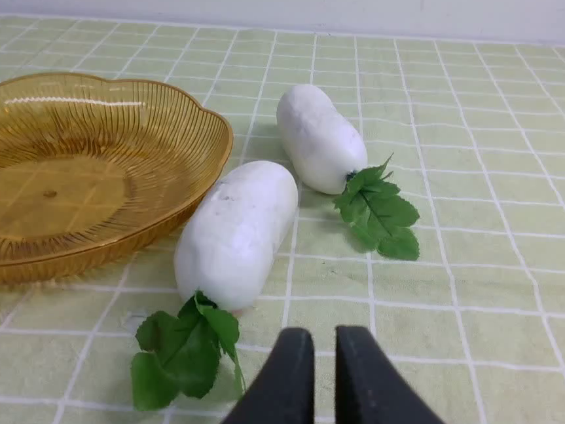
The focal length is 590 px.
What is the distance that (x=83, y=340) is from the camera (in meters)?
0.31

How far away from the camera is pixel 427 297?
343 mm

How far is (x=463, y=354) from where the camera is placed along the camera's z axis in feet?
1.01

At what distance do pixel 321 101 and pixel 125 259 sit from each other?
17.6cm

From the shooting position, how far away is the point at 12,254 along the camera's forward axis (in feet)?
1.20

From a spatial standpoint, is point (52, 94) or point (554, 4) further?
point (554, 4)

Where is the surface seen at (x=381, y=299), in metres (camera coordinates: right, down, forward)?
(0.057, 0.051, 0.341)

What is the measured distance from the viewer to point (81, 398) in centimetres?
28.2

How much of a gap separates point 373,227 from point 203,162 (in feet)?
0.43

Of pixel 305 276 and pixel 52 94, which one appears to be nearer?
pixel 305 276

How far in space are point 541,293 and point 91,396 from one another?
0.836 feet

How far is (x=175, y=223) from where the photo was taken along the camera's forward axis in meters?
0.35

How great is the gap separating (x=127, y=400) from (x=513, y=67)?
1.838 ft

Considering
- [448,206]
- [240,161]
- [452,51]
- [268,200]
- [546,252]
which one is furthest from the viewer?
[452,51]

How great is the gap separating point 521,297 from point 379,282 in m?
0.08

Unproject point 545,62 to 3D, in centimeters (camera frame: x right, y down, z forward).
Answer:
(30.1, -17.1, 67.3)

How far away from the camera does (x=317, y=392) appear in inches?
11.28

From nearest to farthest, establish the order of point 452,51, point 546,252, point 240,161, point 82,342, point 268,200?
point 82,342
point 268,200
point 546,252
point 240,161
point 452,51

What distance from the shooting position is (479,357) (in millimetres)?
306

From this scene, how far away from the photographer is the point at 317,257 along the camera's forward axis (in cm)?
37.2

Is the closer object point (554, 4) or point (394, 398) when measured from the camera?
point (394, 398)

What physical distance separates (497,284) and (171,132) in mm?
272

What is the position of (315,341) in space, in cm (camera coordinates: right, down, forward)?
(1.8, 6.9, 31.3)
